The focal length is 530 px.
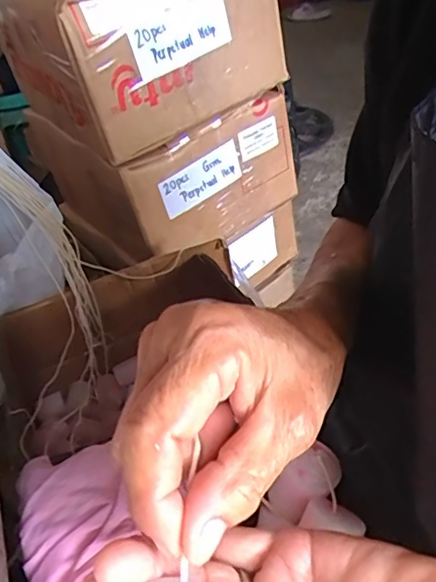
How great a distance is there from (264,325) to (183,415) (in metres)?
0.045

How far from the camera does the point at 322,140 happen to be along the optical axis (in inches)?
79.18

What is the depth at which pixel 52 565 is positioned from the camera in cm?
31.3

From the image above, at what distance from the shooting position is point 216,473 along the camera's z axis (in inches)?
6.89

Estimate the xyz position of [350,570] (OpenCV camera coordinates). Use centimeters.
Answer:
(4.7, 10.0, 19.4)

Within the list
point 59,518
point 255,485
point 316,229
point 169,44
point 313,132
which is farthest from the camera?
point 313,132

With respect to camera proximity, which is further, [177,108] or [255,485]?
[177,108]

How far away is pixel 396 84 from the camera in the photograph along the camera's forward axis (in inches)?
9.63

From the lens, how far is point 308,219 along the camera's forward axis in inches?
63.82

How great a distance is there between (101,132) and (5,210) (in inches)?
6.97

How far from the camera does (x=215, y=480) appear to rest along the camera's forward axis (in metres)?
0.173

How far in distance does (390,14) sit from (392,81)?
34mm

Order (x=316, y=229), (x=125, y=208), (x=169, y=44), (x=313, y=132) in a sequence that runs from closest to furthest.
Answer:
(x=169, y=44)
(x=125, y=208)
(x=316, y=229)
(x=313, y=132)

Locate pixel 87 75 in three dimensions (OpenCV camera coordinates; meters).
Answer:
(-0.158, -0.260, 0.630)

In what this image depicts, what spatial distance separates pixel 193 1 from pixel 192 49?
0.191 ft

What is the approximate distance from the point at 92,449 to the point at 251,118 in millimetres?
602

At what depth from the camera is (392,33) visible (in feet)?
0.819

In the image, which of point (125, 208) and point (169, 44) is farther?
point (125, 208)

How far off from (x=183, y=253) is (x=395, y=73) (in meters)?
0.507

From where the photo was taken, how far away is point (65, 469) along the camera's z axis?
1.177 feet

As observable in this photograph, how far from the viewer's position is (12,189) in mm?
636

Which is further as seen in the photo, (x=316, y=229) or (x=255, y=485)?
(x=316, y=229)

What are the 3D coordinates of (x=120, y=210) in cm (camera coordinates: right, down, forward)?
(-16.2, -13.3, 87.6)
